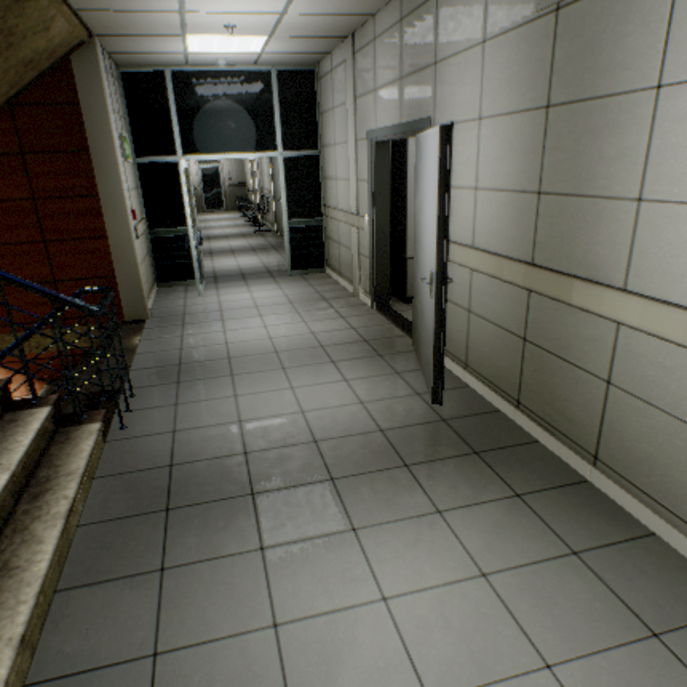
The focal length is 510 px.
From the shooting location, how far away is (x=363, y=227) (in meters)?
6.83

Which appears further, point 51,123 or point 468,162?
point 51,123

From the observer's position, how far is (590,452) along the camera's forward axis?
3.08 m

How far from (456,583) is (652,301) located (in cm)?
164

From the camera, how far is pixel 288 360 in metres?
5.23

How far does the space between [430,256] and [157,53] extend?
5.39 metres

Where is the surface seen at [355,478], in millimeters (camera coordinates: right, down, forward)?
(75, 860, 3191)

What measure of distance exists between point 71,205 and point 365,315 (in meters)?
3.87

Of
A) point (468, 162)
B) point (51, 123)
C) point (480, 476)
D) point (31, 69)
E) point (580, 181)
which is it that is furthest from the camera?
point (51, 123)

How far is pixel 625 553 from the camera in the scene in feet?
8.17

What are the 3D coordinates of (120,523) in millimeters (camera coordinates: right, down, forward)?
(-1275, 1032, 2857)

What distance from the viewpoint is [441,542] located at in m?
2.61

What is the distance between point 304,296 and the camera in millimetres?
7787

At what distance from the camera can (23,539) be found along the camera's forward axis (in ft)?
8.18

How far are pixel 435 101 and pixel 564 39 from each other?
1.71m

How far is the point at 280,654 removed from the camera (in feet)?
6.64

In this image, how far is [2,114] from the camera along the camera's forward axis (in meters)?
5.90

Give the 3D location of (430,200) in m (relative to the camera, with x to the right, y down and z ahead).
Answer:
(0.65, -1.06, 3.90)

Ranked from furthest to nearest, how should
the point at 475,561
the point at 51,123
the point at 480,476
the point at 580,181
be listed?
the point at 51,123, the point at 480,476, the point at 580,181, the point at 475,561

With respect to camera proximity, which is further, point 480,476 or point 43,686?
point 480,476

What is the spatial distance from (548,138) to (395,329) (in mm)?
3143

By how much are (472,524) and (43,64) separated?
20.3 feet
